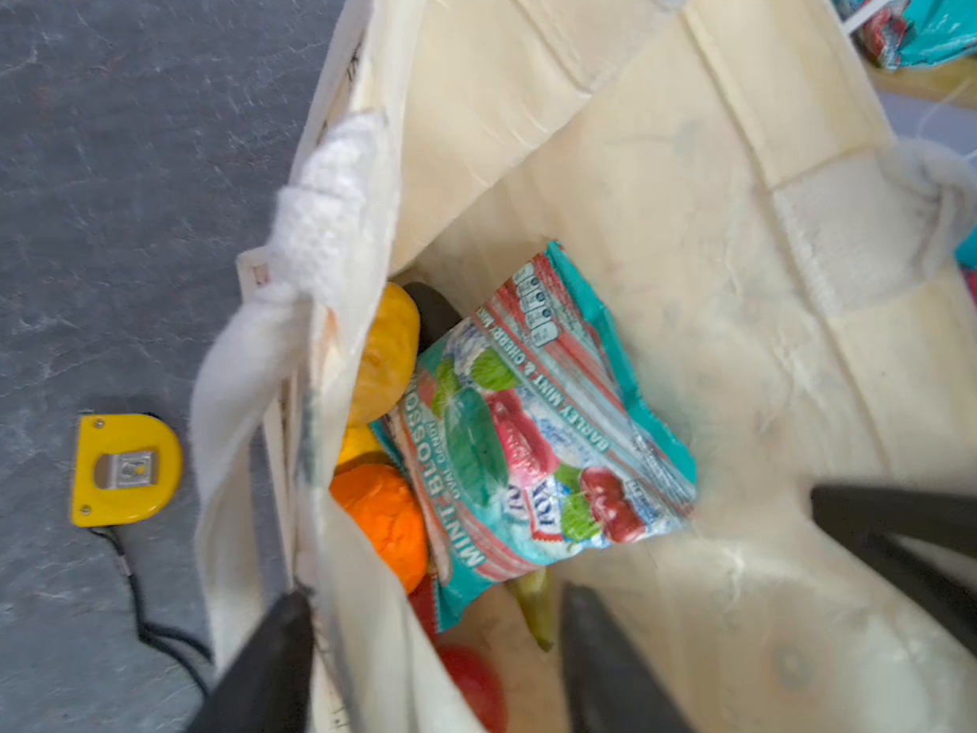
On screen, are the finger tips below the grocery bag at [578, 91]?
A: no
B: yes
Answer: B
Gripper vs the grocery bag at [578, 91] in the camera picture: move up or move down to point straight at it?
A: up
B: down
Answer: A
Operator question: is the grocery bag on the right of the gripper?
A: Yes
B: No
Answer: A
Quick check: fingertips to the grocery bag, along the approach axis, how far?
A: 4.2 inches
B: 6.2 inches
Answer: A
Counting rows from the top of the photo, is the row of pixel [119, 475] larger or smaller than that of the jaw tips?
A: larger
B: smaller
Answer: B
